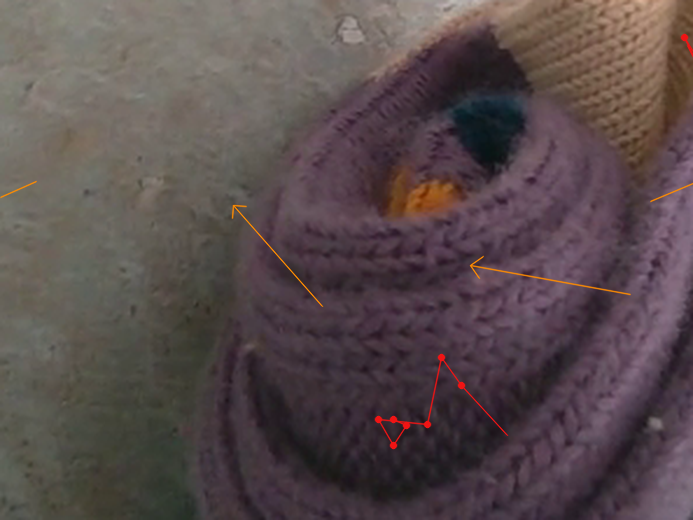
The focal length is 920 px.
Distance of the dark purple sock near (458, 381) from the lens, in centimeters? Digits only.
6.0
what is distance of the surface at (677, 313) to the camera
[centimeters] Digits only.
6.5
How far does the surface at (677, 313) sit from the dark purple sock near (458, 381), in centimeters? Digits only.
1.7
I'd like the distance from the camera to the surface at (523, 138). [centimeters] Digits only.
7.2
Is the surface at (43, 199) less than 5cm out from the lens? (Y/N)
N.
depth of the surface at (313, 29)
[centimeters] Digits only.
9.6
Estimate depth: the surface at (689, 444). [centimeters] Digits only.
6.1
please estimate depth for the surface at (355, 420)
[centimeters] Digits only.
6.2
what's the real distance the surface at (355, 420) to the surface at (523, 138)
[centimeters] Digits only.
2.6
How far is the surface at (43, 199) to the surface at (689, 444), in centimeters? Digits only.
5.5
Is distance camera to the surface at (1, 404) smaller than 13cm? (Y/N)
Y.
